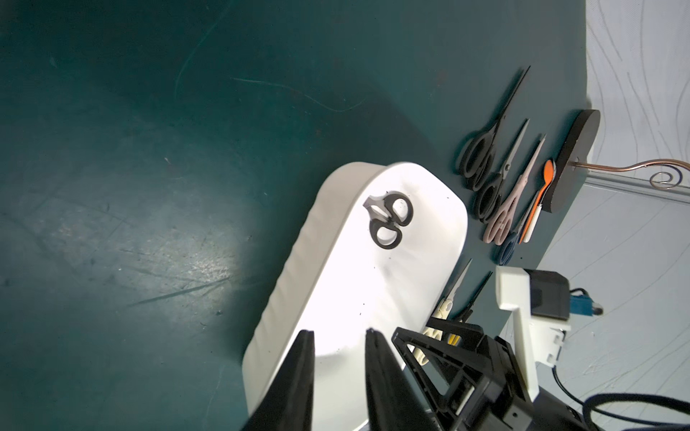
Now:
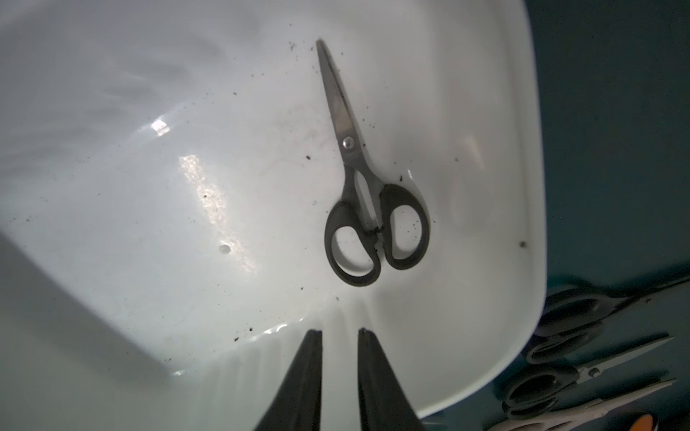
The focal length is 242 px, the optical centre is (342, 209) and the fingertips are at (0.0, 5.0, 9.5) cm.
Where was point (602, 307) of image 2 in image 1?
[488, 138]
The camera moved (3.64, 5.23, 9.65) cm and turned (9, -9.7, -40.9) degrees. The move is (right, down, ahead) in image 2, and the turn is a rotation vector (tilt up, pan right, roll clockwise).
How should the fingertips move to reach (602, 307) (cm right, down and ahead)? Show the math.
In image 1: (488, 138)
Lens distortion: small, but non-square pixels can throw off triangulation
Depth by eye ≈ 18.3 cm
Right of the camera ≈ 19.8 cm
Down from the camera ≈ 7.0 cm
From the fingertips = (right, down, depth) − fingertips = (19.8, 7.0, 18.3) − (0.0, 5.0, 9.5) = (19.8, 2.0, 8.8) cm
Would closing now pinch that exact spot? no
